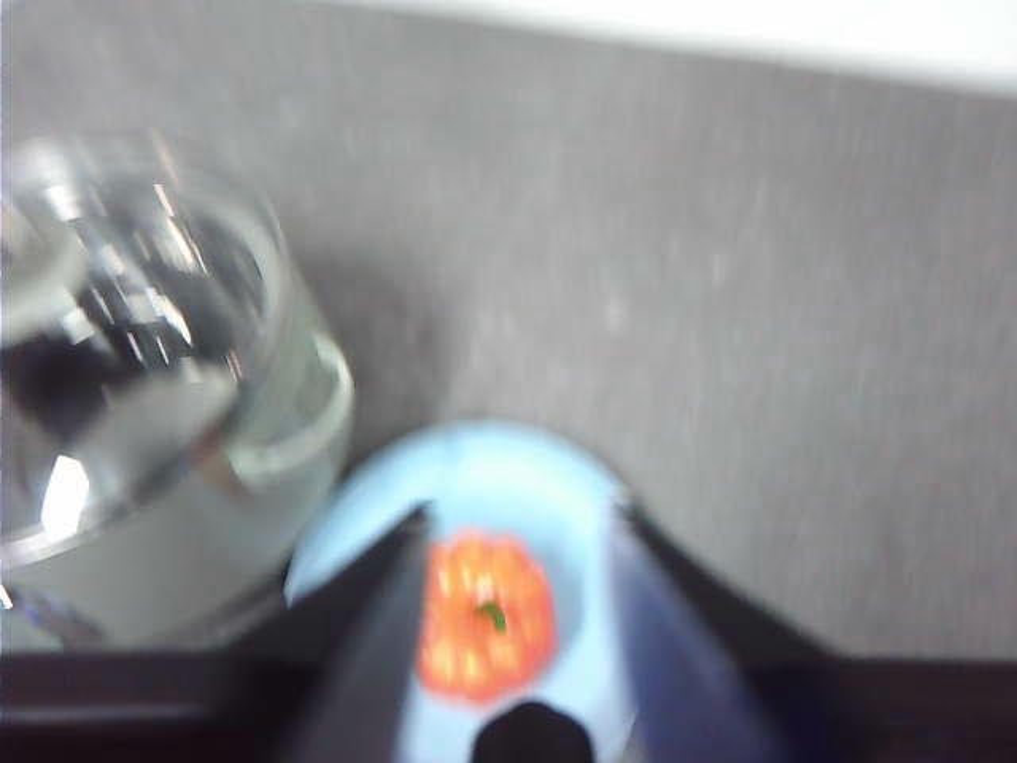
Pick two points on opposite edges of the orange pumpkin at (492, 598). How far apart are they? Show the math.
Real size ≈ 7.6 cm
Endpoints: (481, 700), (499, 536)
Size in pixels = √((499 - 481)² + (700 - 536)²) = 165 px
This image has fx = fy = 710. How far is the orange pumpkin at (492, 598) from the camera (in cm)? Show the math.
Distance from the camera = focal length · real size / size in pixels = 710 · 7.6 / 165 = 32.7 cm
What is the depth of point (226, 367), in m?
0.480
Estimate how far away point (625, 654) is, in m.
0.115
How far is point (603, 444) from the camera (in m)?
0.452
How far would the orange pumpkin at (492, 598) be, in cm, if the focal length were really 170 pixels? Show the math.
Distance from the camera = focal length · real size / size in pixels = 170 · 7.6 / 165 = 7.8 cm
